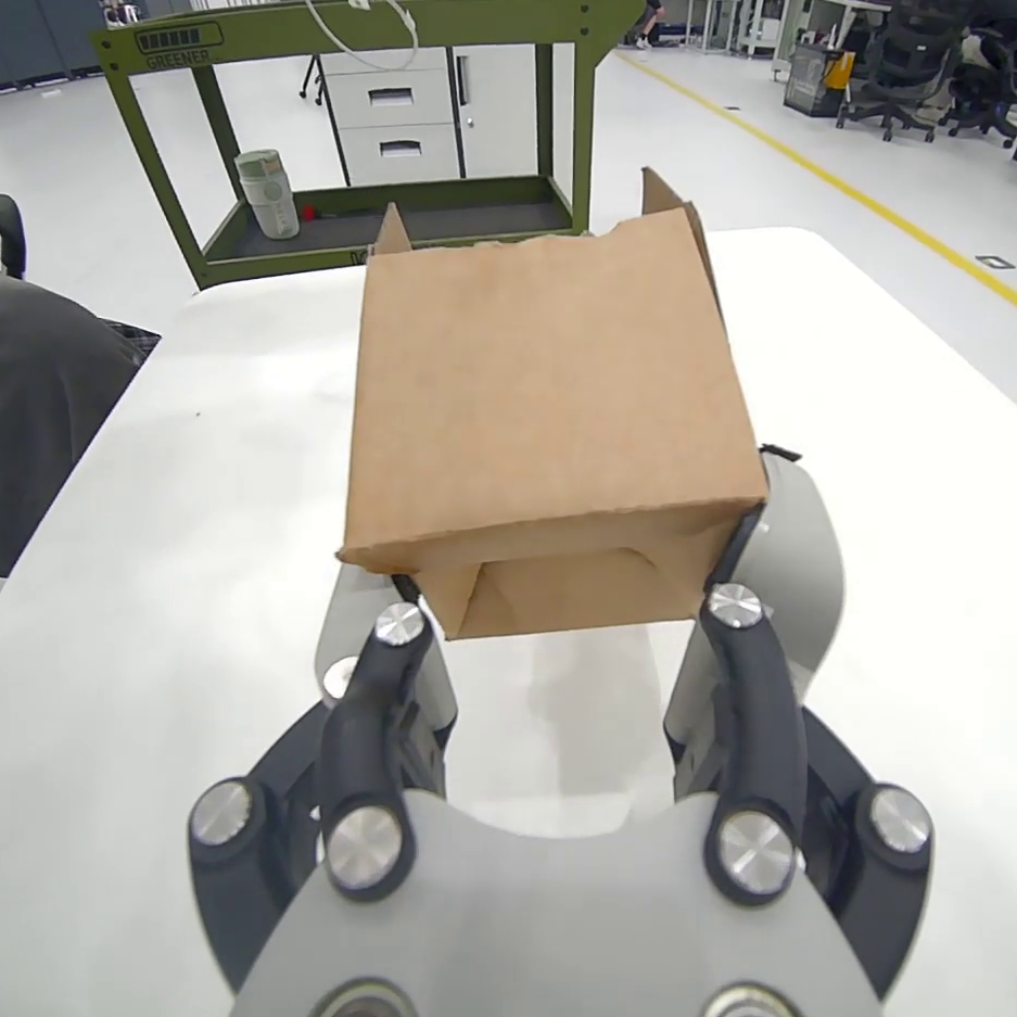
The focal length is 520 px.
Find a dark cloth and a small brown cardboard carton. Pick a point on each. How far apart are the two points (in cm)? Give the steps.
Dark cloth: pixel (14, 374), depth ≈ 41.0 cm
Small brown cardboard carton: pixel (554, 458), depth ≈ 9.2 cm
Gap in the image plane ≈ 47.6 cm
Depth gap = 41.0 - 9.2 = 31.8 cm
Straight-line distance = √(gap in the image plane² + depth gap²) = √(47.6² + 31.8²) = 57.2 cm
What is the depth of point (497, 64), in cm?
133.8
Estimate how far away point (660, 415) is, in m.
0.094
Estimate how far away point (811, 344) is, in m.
0.375
